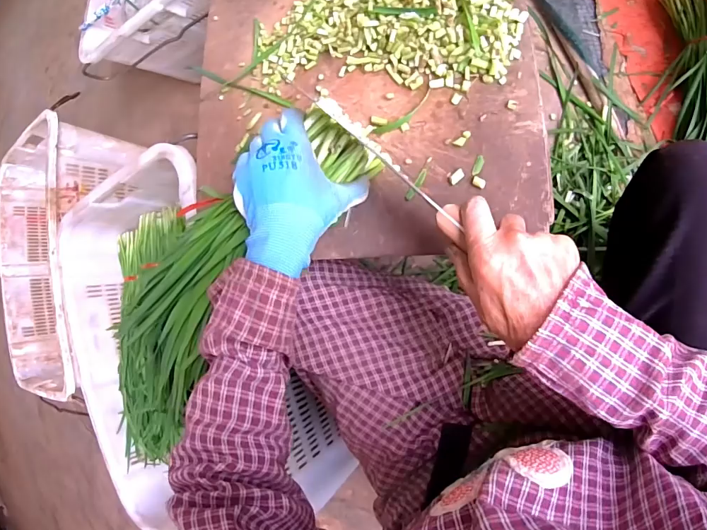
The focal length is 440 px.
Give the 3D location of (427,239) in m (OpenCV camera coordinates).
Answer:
(0.067, -0.023, 0.390)

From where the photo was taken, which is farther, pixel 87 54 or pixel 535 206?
pixel 87 54

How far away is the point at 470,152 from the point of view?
35.9 cm

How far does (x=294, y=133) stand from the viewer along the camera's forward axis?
1.139 feet

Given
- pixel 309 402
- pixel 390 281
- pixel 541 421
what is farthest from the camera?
pixel 309 402

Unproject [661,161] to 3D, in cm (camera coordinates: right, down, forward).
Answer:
(27.2, -8.9, 30.6)

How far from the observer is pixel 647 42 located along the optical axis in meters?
0.566

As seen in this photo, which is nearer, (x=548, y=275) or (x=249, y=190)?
(x=548, y=275)

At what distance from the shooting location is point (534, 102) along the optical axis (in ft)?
1.068

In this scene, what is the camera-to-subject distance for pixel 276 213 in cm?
33.4

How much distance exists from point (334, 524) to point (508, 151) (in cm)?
91.1

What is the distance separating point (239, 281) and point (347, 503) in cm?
76.3

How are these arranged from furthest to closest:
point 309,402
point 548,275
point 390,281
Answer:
point 309,402 > point 390,281 > point 548,275

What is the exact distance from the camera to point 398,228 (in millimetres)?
401

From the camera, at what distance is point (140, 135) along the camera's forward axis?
1165mm

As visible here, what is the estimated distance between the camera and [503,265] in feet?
0.860

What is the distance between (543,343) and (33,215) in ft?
4.472

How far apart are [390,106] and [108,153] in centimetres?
87.8

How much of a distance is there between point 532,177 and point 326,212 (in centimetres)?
17.4

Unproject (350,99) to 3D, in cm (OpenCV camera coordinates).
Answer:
(-0.4, -16.8, 41.9)

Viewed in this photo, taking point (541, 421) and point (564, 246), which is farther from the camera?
point (541, 421)

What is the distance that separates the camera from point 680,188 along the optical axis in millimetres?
288

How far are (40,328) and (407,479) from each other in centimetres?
115.1
